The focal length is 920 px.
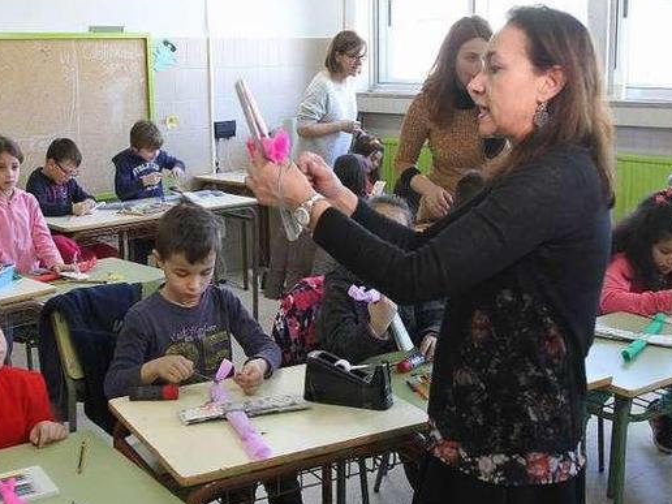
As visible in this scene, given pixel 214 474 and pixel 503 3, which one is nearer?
pixel 214 474

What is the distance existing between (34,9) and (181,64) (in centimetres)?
115

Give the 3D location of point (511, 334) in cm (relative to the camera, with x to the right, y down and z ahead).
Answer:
(29, 14, 155)

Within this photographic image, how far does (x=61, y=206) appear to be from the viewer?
5296 mm

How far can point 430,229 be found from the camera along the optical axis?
1.71 metres

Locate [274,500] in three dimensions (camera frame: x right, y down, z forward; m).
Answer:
(-0.17, 0.70, 2.59)

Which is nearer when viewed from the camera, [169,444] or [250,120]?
[250,120]

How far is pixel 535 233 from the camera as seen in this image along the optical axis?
57.7 inches

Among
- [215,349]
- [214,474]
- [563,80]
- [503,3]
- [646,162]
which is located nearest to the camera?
[563,80]

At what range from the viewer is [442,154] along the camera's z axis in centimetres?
329

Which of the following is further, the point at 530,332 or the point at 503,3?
the point at 503,3

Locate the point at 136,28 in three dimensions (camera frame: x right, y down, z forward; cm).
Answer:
(-137, -154, 628)

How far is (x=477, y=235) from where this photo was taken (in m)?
1.44

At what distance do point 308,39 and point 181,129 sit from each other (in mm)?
1373

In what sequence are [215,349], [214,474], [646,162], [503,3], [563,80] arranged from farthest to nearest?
[503,3]
[646,162]
[215,349]
[214,474]
[563,80]

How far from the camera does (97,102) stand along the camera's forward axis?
608cm

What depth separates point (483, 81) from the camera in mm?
1577

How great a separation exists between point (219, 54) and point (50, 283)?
337 centimetres

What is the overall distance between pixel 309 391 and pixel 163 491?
50 cm

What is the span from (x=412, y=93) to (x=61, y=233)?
3.37 m

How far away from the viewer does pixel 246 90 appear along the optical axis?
66.0 inches

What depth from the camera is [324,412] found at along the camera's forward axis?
7.11 feet

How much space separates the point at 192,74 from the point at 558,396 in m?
5.47
